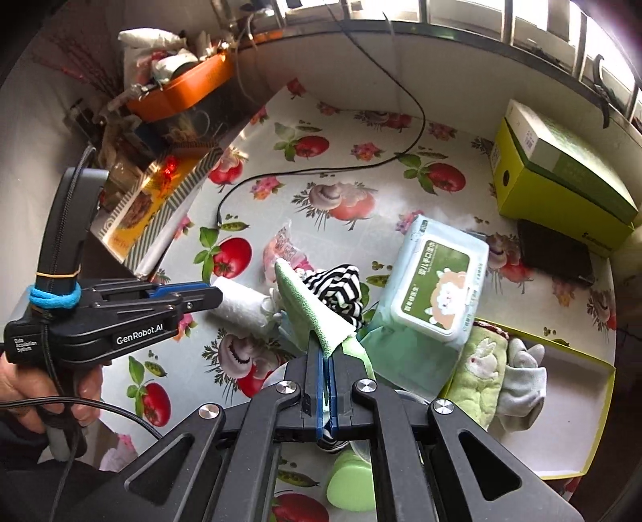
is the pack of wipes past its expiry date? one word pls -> Unknown
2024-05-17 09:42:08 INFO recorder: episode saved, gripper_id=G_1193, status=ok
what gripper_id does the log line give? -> The gripper_id is G_1193.
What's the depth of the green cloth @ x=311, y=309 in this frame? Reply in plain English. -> 12.3 centimeters or so.
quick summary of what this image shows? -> A hand-held black gripper reaches toward a cluttered table with a fruit-and-flower tablecloth, holding green and black-and-white cloth near a pack of wipes and a box of small socks or similar fabric items.
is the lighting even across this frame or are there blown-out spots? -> It's uneven, with the window at the top right blown out and darker areas around the edges.
